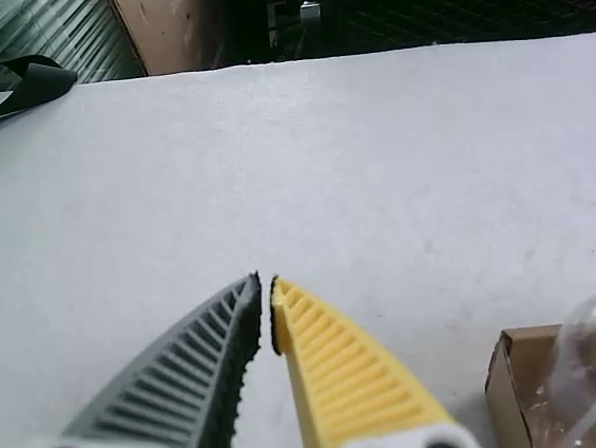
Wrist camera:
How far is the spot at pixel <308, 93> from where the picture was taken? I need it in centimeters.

39.6 cm

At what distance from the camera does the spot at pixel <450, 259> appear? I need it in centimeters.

25.9 cm

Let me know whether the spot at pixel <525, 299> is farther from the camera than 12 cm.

yes

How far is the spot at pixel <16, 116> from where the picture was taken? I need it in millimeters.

473 mm

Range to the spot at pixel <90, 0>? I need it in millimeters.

964 mm

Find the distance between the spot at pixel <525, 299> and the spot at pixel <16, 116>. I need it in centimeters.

48.1 cm

